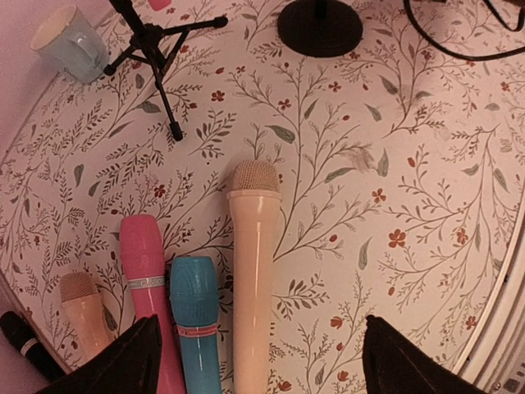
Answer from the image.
A gripper heading camera-left to come level with the short beige microphone at pixel (83,305) halts here. Which error is this, overshot or stopped short?
stopped short
Which way would you flick the long cream microphone at pixel (254,197), left or right from the camera's view, to widen its gap to the pale blue mug?
right
Numbering them 1 and 2 from the left in this photo, which gets number 1, the pale blue mug or the long cream microphone at pixel (254,197)?
the pale blue mug
If rows were numbered upward starting from the bottom edge, which of the pink plastic microphone at pixel (141,241) or the pale blue mug would be in a lower-numbered row?
the pink plastic microphone
Relative to the short beige microphone at pixel (83,305), does the gripper go toward or away from it when sliding slightly left in the camera's view?
toward
In the picture, is moving to the pink plastic microphone at pixel (141,241) from the centre a move towards or away from the right edge?
away from
